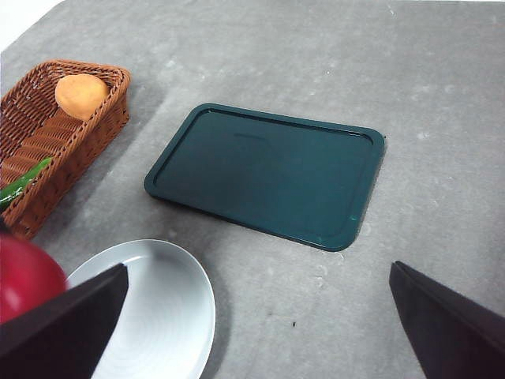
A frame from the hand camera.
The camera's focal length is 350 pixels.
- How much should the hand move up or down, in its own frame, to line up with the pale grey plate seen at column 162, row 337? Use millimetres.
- down by 179 mm
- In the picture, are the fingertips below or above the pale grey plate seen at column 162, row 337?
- above
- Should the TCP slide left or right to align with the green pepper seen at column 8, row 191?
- left
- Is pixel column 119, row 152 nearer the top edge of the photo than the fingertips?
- yes
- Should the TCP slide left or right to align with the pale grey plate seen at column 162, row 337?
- left
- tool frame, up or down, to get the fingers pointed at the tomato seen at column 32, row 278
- down
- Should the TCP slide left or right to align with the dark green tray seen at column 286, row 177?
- right
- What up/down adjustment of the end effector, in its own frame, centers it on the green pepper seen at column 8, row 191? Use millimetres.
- down by 91 mm
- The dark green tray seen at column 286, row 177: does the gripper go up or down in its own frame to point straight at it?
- down
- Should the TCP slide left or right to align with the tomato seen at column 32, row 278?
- left
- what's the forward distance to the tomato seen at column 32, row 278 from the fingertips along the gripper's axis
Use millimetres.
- around 35 mm
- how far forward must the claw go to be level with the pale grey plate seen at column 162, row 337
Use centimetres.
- around 15.7 cm
